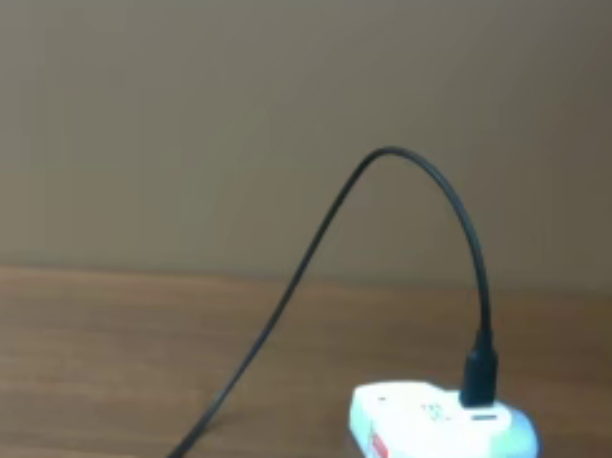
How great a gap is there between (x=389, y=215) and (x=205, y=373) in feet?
0.693

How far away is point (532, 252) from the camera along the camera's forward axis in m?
0.661

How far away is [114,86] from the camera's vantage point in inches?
23.07

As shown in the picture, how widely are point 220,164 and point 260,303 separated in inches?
4.23

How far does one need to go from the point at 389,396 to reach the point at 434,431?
6.2 cm

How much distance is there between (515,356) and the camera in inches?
22.02

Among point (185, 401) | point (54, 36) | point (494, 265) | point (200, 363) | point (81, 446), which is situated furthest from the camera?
point (494, 265)

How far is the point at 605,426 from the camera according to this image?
0.489 metres

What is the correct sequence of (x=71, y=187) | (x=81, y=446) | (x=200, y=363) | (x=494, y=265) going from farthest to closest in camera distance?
(x=494, y=265)
(x=71, y=187)
(x=200, y=363)
(x=81, y=446)

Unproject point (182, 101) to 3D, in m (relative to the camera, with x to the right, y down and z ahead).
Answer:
(-0.091, -0.092, 0.595)

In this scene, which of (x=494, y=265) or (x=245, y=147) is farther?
(x=494, y=265)

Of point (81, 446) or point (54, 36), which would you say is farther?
point (54, 36)

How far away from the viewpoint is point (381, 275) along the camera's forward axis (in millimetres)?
658

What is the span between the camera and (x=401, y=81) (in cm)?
60.5

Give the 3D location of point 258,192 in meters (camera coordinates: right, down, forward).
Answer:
(-0.038, -0.027, 0.625)

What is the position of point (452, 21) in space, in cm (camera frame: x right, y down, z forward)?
(9.6, -14.0, 59.3)

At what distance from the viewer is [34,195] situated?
0.609 m

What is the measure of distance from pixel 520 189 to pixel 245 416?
0.970 feet

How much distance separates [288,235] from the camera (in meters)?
0.639

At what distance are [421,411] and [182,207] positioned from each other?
1.002 feet

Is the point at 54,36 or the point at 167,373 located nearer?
the point at 167,373

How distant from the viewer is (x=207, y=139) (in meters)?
0.607

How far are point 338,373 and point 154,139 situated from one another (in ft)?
0.733
